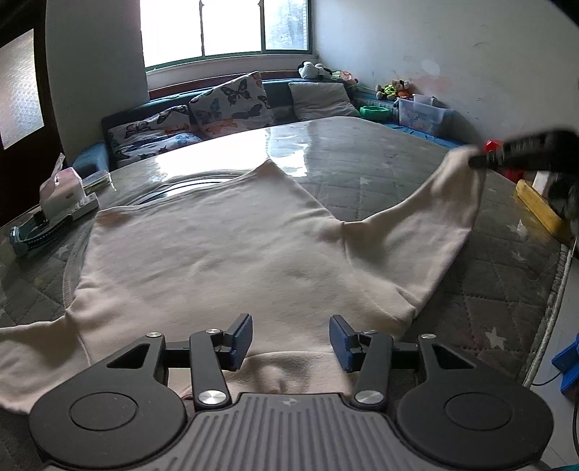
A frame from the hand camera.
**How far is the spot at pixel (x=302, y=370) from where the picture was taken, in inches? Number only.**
6.0

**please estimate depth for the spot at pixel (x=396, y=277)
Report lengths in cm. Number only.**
22.0

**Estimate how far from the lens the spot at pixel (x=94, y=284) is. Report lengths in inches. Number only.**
8.6

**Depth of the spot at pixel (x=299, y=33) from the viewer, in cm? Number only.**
250.1

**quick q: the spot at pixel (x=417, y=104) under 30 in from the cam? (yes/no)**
No

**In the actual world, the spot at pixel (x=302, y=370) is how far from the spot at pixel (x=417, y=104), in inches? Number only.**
89.3

